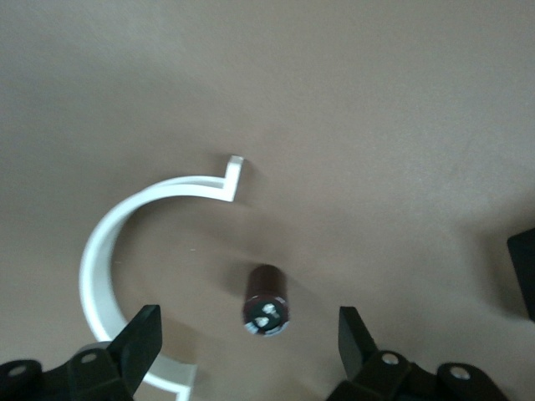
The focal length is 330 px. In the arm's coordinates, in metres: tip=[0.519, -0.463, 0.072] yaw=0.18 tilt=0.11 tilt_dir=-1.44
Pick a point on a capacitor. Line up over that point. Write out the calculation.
Capacitor: pixel (266, 315)
Going straight down, the gripper lands at: (253, 293)
Error right in the picture ≈ 0.007 m
Error up in the picture ≈ -0.011 m
Picture right, in the arm's axes = (cos(yaw), sin(yaw)) = (cos(0.18), sin(0.18)) = (0.984, 0.179)
Picture up, in the arm's axes = (-sin(yaw), cos(yaw)) = (-0.179, 0.984)
Move = error right · picture right + error up · picture up = 0.007 · (0.984, 0.179) + (-0.011) · (-0.179, 0.984) = (0.009, -0.010) m
Target = tip + move = (0.519, -0.463) + (0.009, -0.010) = (0.528, -0.473) m
Distance to move = √(0.009² + (-0.010)²) = 0.013 m
Lined up to begin with (within 0.02 m)? 0.013 < 0.02, so yes
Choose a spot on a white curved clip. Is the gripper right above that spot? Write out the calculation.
White curved clip: pixel (170, 375)
Going straight down, the gripper lands at: (253, 293)
Error right in the picture ≈ -0.068 m
Error up in the picture ≈ -0.082 m
Picture right, in the arm's axes = (cos(yaw), sin(yaw)) = (cos(0.18), sin(0.18)) = (0.984, 0.179)
Picture up, in the arm's axes = (-sin(yaw), cos(yaw)) = (-0.179, 0.984)
Move = error right · picture right + error up · picture up = -0.068 · (0.984, 0.179) + (-0.082) · (-0.179, 0.984) = (-0.052, -0.093) m
Target = tip + move = (0.519, -0.463) + (-0.052, -0.093) = (0.467, -0.556) m
Distance to move = √((-0.052)² + (-0.093)²) = 0.107 m
Lined up (within 0.02 m)? 0.107 ≥ 0.02, so no
